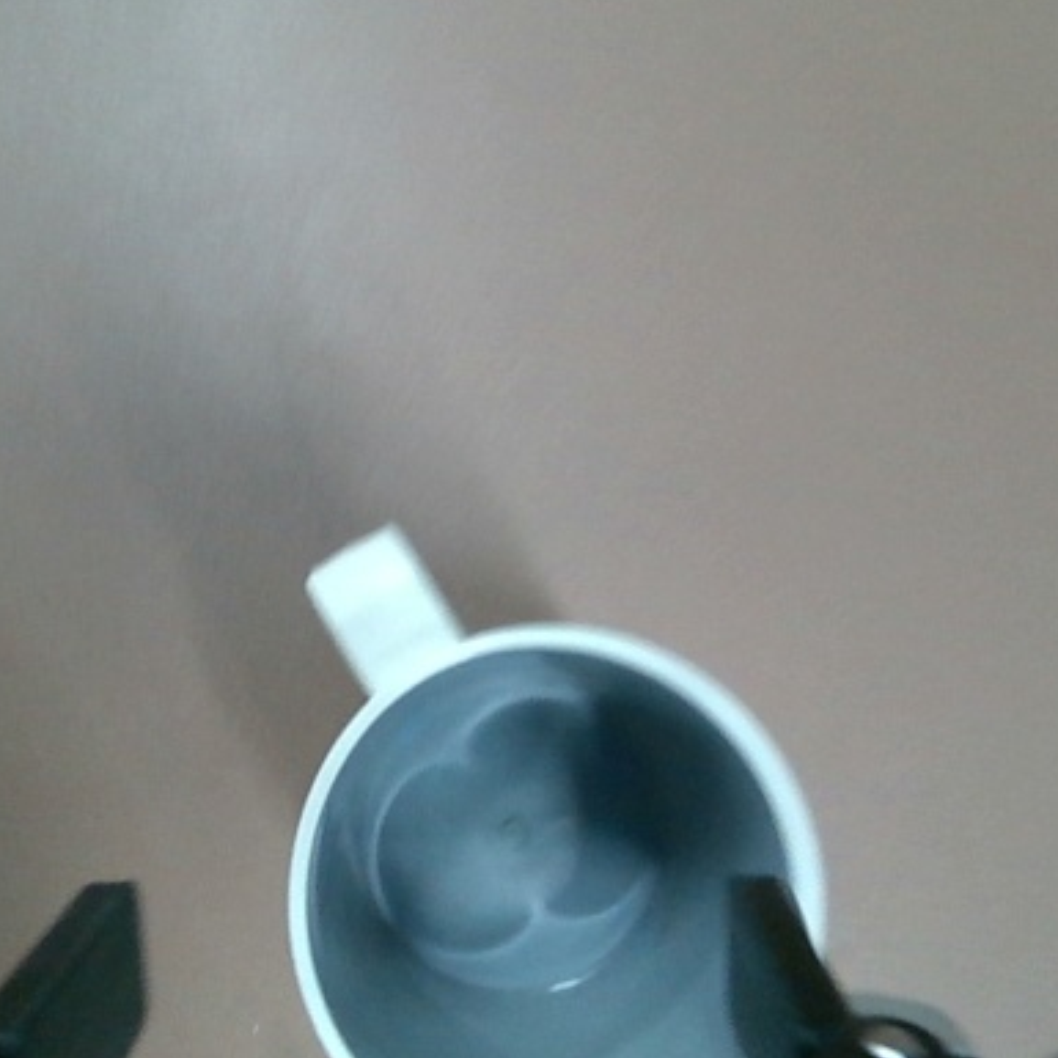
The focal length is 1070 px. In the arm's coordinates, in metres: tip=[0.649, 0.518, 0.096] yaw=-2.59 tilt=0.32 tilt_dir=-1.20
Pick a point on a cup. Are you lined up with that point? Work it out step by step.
Cup: pixel (539, 803)
Going straight down, the gripper lands at: (436, 840)
Offset right in the image ≈ 0.025 m
Offset up in the image ≈ 0.008 m
Image right, in the arm's axes = (cos(yaw), sin(yaw)) = (cos(-2.59), sin(-2.59)) = (-0.852, -0.524)
Image up, in the arm's axes = (-sin(yaw), cos(yaw)) = (0.524, -0.852)
Move = offset right × image right + offset up × image up = 0.025 × (-0.852, -0.524) + 0.008 × (0.524, -0.852) = (-0.017, -0.020) m
Goal = tip + move = (0.649, 0.518) + (-0.017, -0.020) = (0.632, 0.498) m
Distance to move = √((-0.017)² + (-0.020)²) = 0.026 m
Lined up (within 0.02 m)? 0.026 ≥ 0.02, so no
